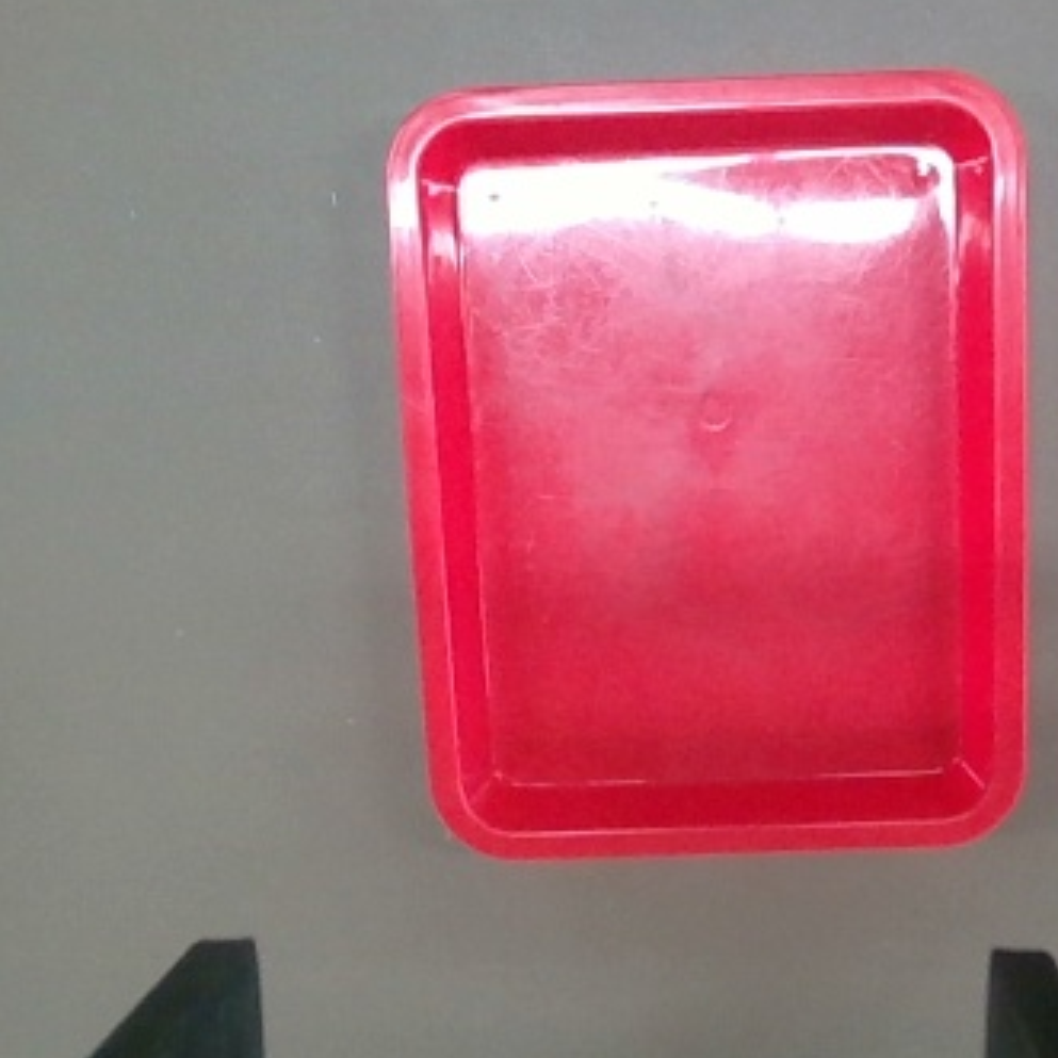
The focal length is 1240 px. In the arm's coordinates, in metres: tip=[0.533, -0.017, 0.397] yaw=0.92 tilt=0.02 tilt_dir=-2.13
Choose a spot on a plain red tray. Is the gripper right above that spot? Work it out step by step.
Plain red tray: pixel (429, 490)
Spot straight below the gripper: (702, 553)
Error right in the image ≈ -0.115 m
Error up in the image ≈ 0.033 m
Image right, in the arm's axes = (cos(yaw), sin(yaw)) = (cos(0.92), sin(0.92)) = (0.606, 0.796)
Image up, in the arm's axes = (-sin(yaw), cos(yaw)) = (-0.796, 0.606)
Move = error right · image right + error up · image up = -0.115 · (0.606, 0.796) + 0.033 · (-0.796, 0.606) = (-0.096, -0.072) m
Goal = tip + move = (0.533, -0.017) + (-0.096, -0.072) = (0.437, -0.089) m
Distance to move = √((-0.096)² + (-0.072)²) = 0.120 m
Lined up (within 0.02 m)? 0.120 ≥ 0.02, so no
